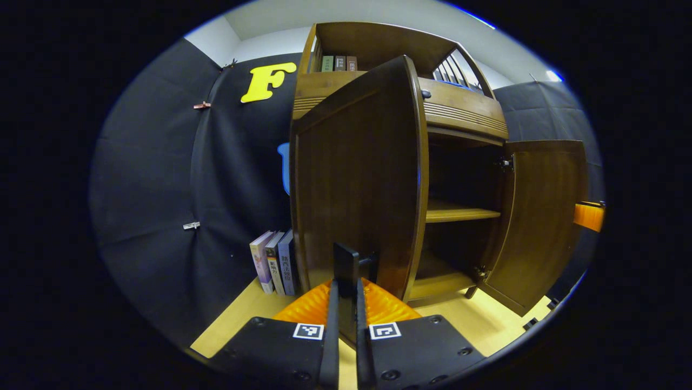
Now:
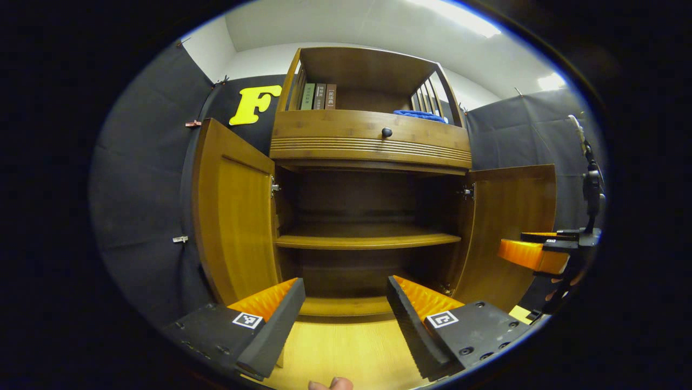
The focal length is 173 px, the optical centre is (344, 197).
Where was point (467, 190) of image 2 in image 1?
[506, 162]
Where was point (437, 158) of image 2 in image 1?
[476, 125]
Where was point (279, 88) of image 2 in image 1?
[292, 64]
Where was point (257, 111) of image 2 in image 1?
[271, 87]
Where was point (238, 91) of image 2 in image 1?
[249, 71]
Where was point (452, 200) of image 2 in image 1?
[485, 175]
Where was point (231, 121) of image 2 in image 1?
[243, 99]
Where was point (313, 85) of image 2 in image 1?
[332, 57]
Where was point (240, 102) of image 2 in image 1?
[251, 80]
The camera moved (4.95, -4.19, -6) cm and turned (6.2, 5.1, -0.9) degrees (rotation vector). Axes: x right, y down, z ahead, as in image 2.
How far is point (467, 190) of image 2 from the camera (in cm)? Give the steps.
Match in image 1: (506, 162)
Lens distortion: too large to triangulate
Depth by eye ≈ 39.7 cm
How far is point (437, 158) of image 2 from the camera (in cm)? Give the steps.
Match in image 1: (476, 125)
Lens distortion: too large to triangulate
Depth by eye ≈ 40.1 cm
